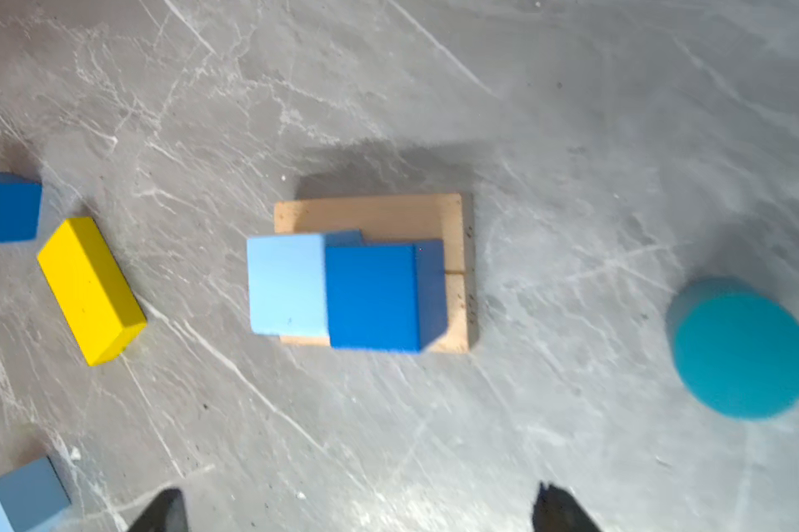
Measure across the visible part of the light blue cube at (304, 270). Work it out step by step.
Actual size ~ 3.0 cm
Edge pixels: (304, 234), (304, 336)
Size in pixels = 336 - 234 = 102 px
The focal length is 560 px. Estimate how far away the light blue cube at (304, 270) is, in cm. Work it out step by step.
Depth = focal length * actual size / size in pixels = 560 * 3.0 / 102 = 16.5 cm
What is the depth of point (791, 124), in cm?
16.0
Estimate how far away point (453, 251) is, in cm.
18.7
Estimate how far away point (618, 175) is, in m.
0.18
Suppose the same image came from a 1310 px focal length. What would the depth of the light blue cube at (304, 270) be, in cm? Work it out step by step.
Depth = focal length * actual size / size in pixels = 1310 * 3.0 / 102 = 38.5 cm
